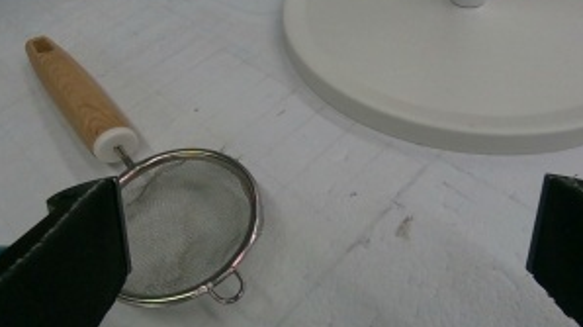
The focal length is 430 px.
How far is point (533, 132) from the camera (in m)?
0.172
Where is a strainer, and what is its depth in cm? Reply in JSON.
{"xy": [190, 192], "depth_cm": 18.5}
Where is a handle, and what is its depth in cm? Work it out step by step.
Location: (92, 114)
Edge pixels: (61, 112), (96, 84)
Apparent size = √((96 − 61)² + (112 − 84)²) = 45 px
Actual size ≈ 2.2 cm
Depth = focal length × actual size ÷ apparent size = 430 × 2.2 ÷ 45 = 21.0 cm
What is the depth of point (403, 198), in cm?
17.1
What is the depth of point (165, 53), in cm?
25.1
